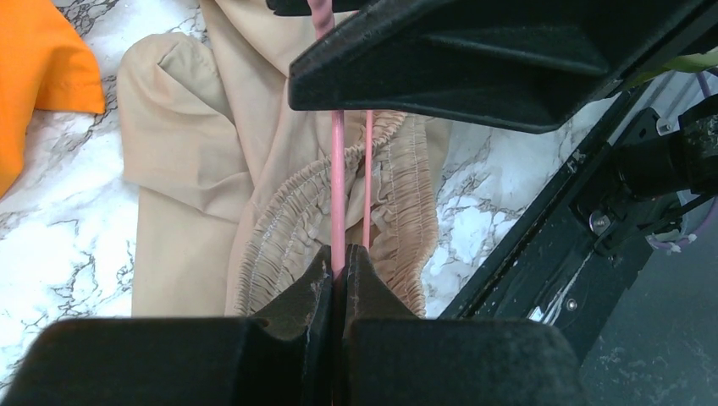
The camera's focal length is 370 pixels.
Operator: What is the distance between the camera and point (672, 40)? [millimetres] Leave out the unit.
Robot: 89
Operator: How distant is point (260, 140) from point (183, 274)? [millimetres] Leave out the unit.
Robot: 109
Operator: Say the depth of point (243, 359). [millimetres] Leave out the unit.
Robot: 32
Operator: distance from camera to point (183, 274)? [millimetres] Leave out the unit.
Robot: 254
